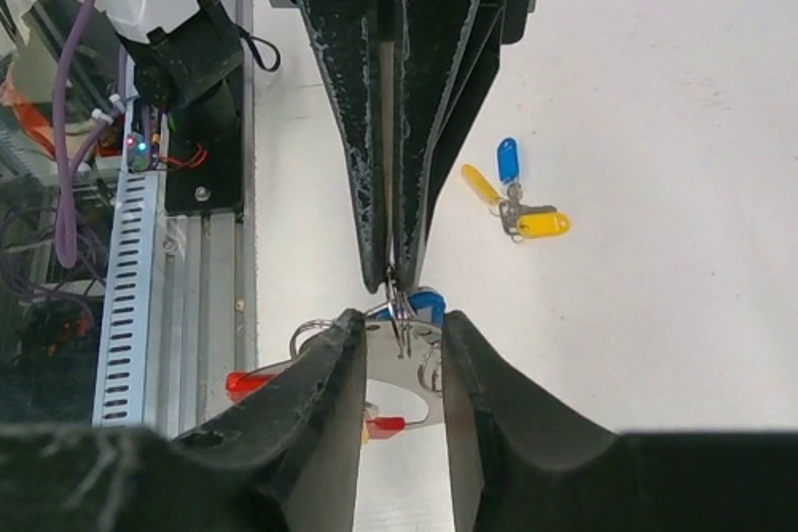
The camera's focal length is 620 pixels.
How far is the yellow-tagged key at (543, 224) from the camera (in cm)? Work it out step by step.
Real size ≈ 4.7 cm
Endpoints: (518, 227), (569, 222)
Size in the image = √((569 − 518)² + (227 − 222)²) = 51 px
Depth = focal length × real size / size in the image = 620 × 4.7 / 51 = 57.1 cm
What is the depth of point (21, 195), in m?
1.106
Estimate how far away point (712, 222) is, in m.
0.564
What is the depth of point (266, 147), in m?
0.595
